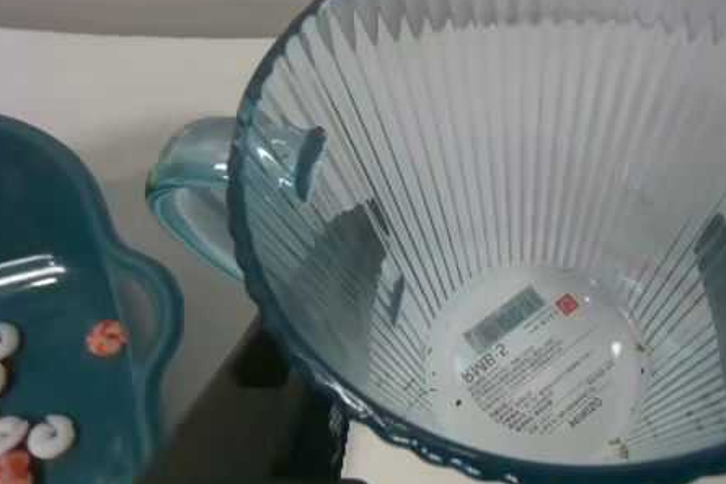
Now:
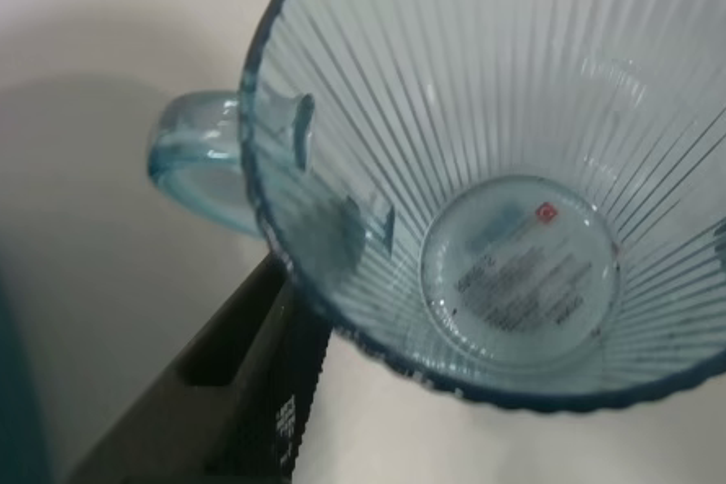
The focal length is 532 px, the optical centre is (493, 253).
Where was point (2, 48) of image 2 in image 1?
[123, 136]
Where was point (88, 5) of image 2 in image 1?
[186, 110]
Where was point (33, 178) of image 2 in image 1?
[142, 232]
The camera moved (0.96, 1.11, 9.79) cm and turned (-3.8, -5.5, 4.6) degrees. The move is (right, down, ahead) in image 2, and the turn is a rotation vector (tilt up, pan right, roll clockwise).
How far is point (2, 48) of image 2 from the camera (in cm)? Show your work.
Same point in image 1: (123, 136)
Lens distortion: small
Corrected for the turn = (123, 136) rotated by (3.8, 5.5, -4.6) degrees = (181, 134)
Shift in x = 181 - 2 = 179 px
Pixels from centre = 181 - 493 = -312 px
Depth = (focal length * move right - pixels from centre * move ahead) / shift = (532 * 0.96 - (-312) * 9.79) / 179 = (510.72 - (-3054.48)) / 179 = 3565.2 / 179 = 19.9 cm
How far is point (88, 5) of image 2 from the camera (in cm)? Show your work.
Same point in image 1: (186, 110)
Lens distortion: small
Corrected for the turn = (186, 110) rotated by (3.8, 5.5, -4.6) degrees = (235, 102)
Shift in x = 235 - 88 = 147 px
Pixels from centre = 235 - 493 = -258 px
Depth = (focal length * move right - pixels from centre * move ahead) / shift = (532 * 0.96 - (-258) * 9.79) / 147 = (510.72 - (-2525.82)) / 147 = 3036.54 / 147 = 20.7 cm
